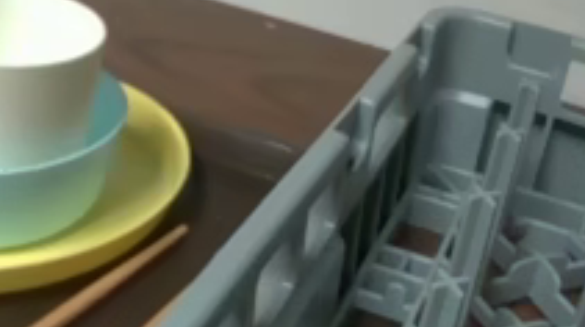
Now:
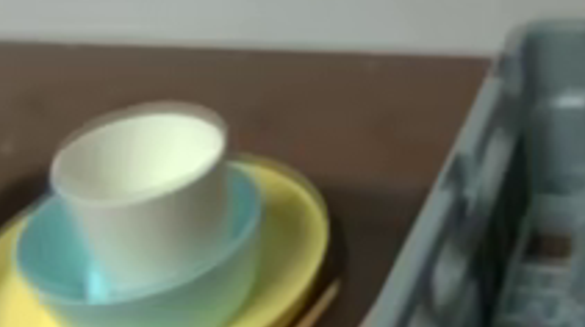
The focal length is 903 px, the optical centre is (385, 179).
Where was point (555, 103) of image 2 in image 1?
[456, 97]
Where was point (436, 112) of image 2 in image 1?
[324, 85]
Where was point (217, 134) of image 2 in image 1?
[100, 27]
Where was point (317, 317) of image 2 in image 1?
[157, 253]
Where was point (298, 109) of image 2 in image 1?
[183, 47]
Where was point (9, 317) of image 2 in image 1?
out of view
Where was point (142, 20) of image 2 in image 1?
out of view
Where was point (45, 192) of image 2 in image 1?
out of view
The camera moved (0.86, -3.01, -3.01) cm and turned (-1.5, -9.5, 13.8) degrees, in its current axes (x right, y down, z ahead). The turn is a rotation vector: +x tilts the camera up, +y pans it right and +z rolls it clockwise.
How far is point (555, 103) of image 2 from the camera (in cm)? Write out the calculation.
Same point in image 1: (456, 97)
Lens distortion: small
Without the rotation = (456, 97) rotated by (1.5, 9.5, -13.8) degrees = (584, 38)
Disparity in y = 38 - 103 = -65 px
Pixels from centre = 38 - 179 = -141 px
Depth = (focal length * move down - pixels from centre * move ahead) / disparity = (903 * (-3.01) - (-141) * (-3.01)) / (-65) = (-2718.03 - 424.41) / (-65) = -3142.44 / (-65) = 48.3 cm
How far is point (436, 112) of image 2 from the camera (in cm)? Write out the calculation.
Same point in image 1: (324, 85)
Lens distortion: small
Without the rotation = (324, 85) rotated by (1.5, 9.5, -13.8) degrees = (449, 60)
Disparity in y = 60 - 112 = -52 px
Pixels from centre = 60 - 179 = -119 px
Depth = (focal length * move down - pixels from centre * move ahead) / disparity = (903 * (-3.01) - (-119) * (-3.01)) / (-52) = (-2718.03 - 358.19) / (-52) = -3076.22 / (-52) = 59.2 cm
